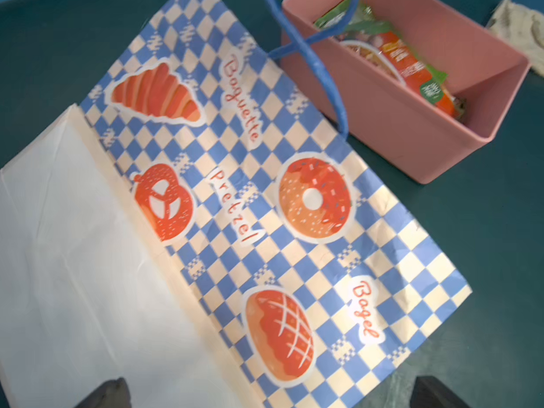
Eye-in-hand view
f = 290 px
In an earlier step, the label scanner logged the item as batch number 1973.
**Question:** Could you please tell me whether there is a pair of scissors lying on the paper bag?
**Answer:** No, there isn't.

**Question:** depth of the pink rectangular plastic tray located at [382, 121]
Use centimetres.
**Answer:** 29.8

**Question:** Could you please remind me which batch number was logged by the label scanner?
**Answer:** Batch number 1973

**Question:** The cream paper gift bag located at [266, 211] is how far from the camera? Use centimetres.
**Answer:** 17.0

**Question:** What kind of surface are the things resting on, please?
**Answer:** They are resting on a plain, dark green-blue surface.

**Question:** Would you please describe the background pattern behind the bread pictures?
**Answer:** Blue and cream checks

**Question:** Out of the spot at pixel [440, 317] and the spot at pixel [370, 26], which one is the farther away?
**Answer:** spot at pixel [370, 26]

